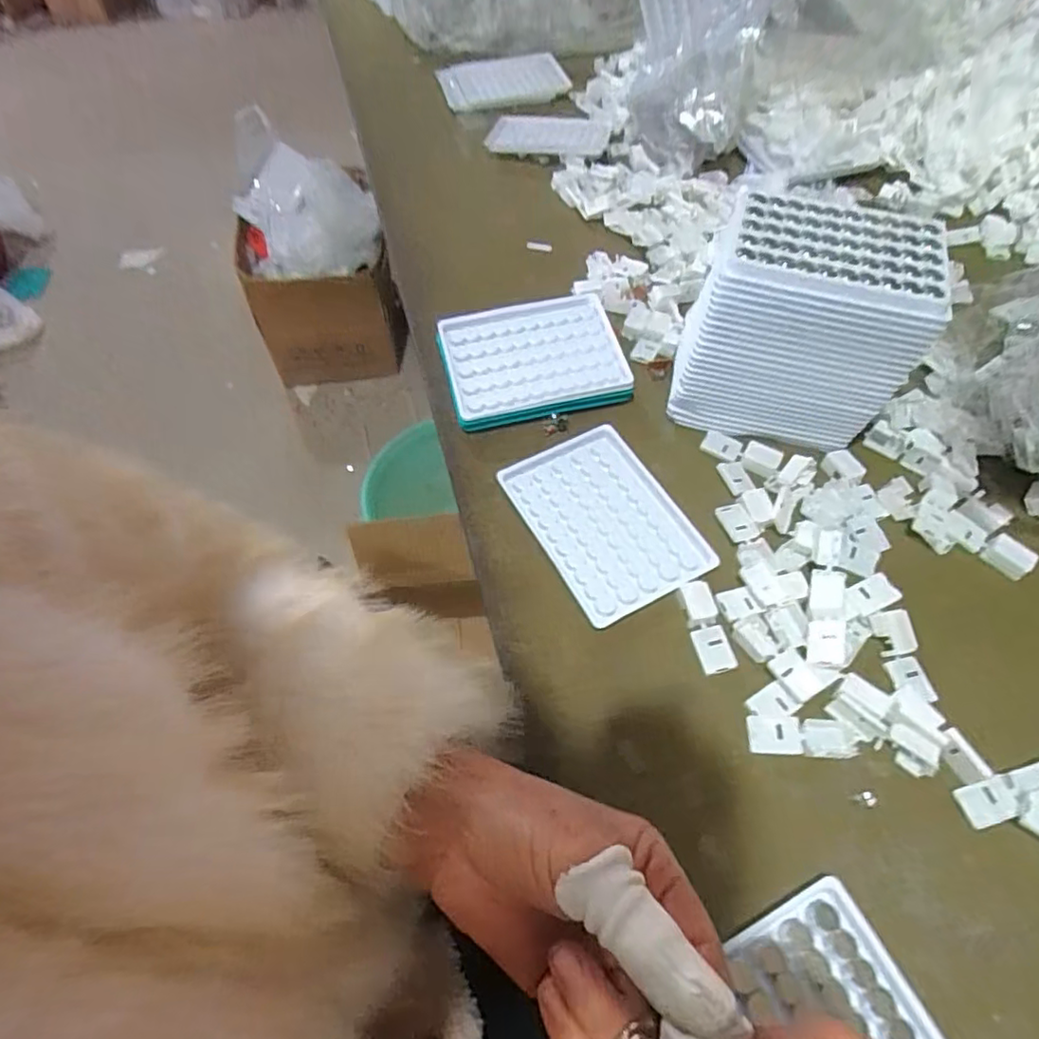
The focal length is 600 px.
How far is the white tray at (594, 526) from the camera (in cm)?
39.9
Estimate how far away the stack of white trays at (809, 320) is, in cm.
40.4
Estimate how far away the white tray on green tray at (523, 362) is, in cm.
45.8
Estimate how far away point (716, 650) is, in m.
0.349
